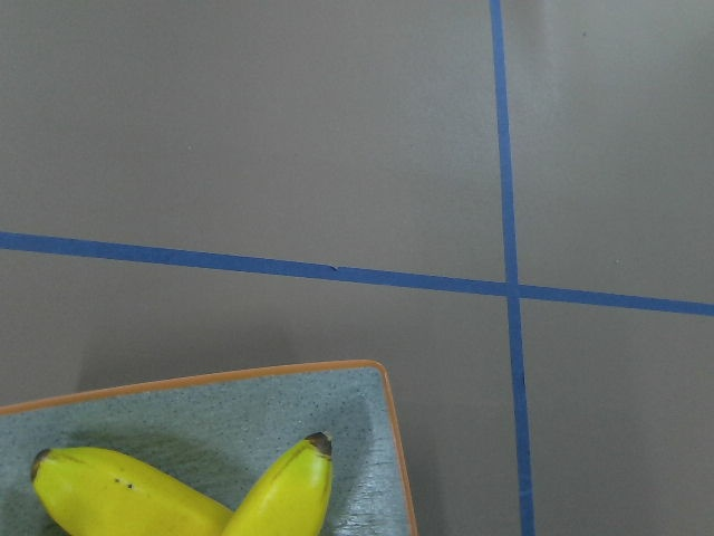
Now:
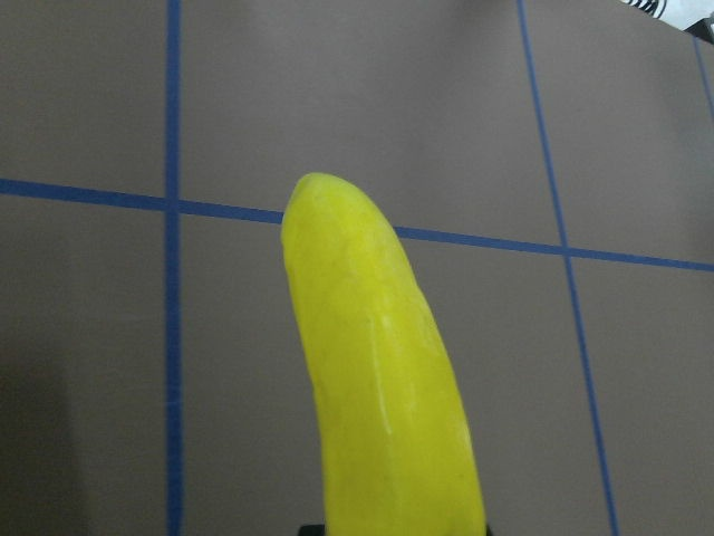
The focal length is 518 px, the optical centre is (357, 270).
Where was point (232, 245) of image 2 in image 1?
[566, 331]
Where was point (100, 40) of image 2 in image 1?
[445, 131]
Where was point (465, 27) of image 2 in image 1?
out of view
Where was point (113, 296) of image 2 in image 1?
[470, 383]
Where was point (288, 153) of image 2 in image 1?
[609, 233]
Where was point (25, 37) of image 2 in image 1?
[387, 133]
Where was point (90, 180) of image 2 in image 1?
[446, 268]
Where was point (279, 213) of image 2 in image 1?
[605, 297]
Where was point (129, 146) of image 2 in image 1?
[474, 233]
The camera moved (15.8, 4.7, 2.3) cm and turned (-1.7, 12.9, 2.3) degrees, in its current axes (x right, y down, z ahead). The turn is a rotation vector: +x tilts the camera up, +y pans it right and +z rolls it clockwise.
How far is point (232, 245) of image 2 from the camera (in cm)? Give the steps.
In image 1: (566, 331)
Lens distortion: small
Corrected for the turn = (566, 331) rotated by (1.7, -12.9, -2.3) degrees = (441, 307)
Shift in x = 441 − 232 = 209 px
Pixels from centre = 441 − 357 = 84 px
Depth = (focal length × move right − pixels from centre × move ahead) / shift = (518 × 15.8 − 84 × 2.3) / 209 = (8184.4 − 193.2) / 209 = 7991.2 / 209 = 38.2 cm
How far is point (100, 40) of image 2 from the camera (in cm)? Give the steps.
In image 1: (445, 131)
Lens distortion: small
Corrected for the turn = (445, 131) rotated by (1.7, -12.9, -2.3) degrees = (322, 115)
Shift in x = 322 − 100 = 222 px
Pixels from centre = 322 − 357 = -35 px
Depth = (focal length × move right − pixels from centre × move ahead) / shift = (518 × 15.8 − (-35) × 2.3) / 222 = (8184.4 − (-80.5)) / 222 = 8264.9 / 222 = 37.2 cm
